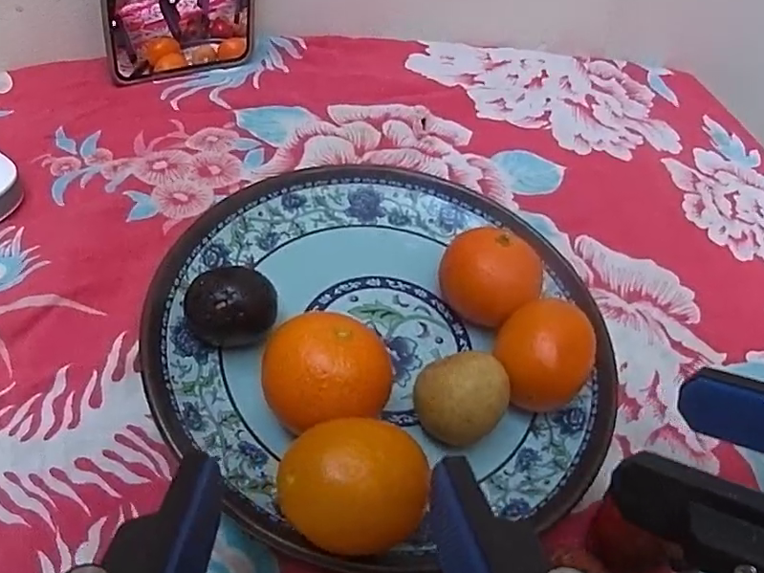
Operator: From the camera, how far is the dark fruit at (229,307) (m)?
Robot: 0.165m
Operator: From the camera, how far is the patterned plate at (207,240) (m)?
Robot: 0.194m
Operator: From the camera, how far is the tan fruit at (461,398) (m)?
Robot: 0.149m
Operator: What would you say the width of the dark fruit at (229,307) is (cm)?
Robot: 2.8cm
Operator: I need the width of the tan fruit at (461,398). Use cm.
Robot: 2.7cm
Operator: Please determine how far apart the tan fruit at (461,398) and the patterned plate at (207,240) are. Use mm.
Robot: 99mm
